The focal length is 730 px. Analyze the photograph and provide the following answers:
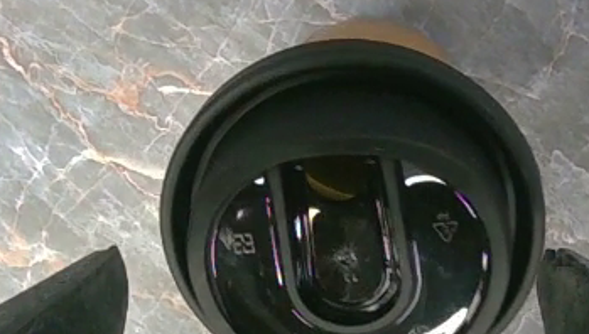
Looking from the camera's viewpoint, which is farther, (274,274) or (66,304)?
(274,274)

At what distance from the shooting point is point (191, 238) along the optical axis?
16.0cm

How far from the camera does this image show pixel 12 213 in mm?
286

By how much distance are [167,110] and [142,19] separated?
0.107 feet

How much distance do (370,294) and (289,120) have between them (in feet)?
0.141

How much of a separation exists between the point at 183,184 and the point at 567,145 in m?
0.147

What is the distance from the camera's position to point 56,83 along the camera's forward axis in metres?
0.262

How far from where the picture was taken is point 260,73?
0.155 metres

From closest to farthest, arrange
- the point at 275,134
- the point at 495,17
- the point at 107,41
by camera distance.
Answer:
the point at 275,134 < the point at 495,17 < the point at 107,41

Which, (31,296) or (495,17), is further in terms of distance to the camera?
(495,17)

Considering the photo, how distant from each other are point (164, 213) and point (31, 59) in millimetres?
121

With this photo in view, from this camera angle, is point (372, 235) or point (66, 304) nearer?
point (66, 304)

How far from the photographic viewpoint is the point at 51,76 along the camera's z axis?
26.1 cm

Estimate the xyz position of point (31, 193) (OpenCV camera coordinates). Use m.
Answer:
(-0.099, 0.010, 0.281)

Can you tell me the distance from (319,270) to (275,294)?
0.012m

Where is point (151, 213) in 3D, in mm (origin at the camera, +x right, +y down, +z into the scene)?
(-54, 18, 279)

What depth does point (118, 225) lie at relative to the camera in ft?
0.928

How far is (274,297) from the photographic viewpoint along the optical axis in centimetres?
16.3

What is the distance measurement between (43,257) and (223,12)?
125mm

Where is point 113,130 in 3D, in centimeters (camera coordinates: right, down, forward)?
(-6.4, -1.3, 26.6)

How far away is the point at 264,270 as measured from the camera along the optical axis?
16.1cm

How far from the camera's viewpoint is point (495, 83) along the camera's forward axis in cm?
24.2

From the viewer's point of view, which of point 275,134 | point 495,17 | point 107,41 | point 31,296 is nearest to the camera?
point 31,296
